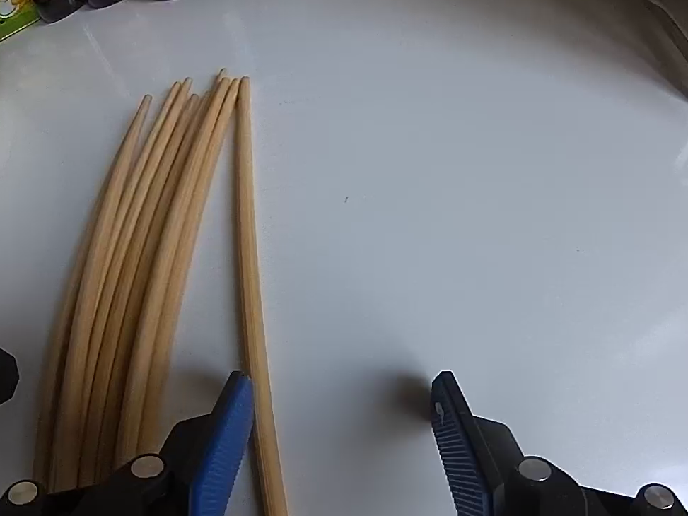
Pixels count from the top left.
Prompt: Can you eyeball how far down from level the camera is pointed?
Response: 61°

